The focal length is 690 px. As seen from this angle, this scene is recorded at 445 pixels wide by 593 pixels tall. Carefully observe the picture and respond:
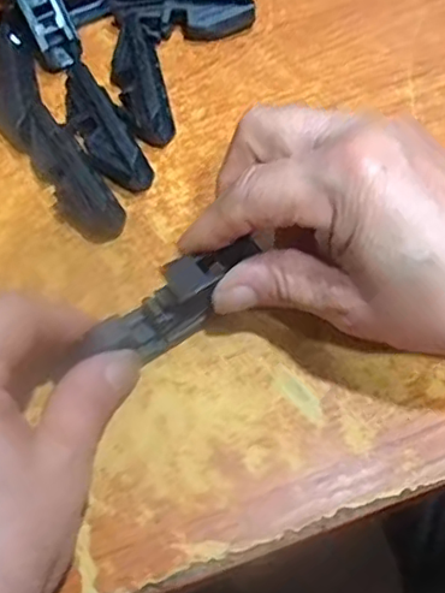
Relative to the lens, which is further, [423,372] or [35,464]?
[423,372]

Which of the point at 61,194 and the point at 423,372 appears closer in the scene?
the point at 423,372

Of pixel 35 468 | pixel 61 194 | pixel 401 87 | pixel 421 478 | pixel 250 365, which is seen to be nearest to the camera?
pixel 35 468

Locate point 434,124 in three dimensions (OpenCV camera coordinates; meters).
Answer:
(0.101, -0.081, 0.336)

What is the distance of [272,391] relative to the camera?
273 millimetres

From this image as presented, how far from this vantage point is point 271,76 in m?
0.354

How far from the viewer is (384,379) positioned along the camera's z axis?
0.274 metres

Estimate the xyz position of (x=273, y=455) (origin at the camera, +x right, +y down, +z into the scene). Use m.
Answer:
(0.020, 0.061, 0.261)

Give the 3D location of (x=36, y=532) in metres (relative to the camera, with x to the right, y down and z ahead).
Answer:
(-0.057, 0.072, 0.205)

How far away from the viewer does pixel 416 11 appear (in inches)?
14.70

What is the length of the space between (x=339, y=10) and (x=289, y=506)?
26.2 centimetres

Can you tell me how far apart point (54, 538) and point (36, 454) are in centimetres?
2.7

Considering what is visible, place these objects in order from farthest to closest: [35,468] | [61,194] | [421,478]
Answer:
1. [61,194]
2. [421,478]
3. [35,468]

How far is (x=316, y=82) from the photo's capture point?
351 millimetres

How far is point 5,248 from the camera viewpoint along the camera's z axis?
31.3 cm

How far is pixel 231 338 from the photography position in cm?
28.5

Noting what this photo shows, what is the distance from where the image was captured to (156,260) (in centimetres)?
30.4

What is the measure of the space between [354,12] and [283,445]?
0.238 m

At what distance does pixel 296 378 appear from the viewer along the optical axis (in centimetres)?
27.5

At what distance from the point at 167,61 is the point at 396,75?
11.5 centimetres

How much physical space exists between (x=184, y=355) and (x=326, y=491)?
79 mm

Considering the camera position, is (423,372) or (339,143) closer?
(339,143)

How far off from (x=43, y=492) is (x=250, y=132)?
0.147 metres
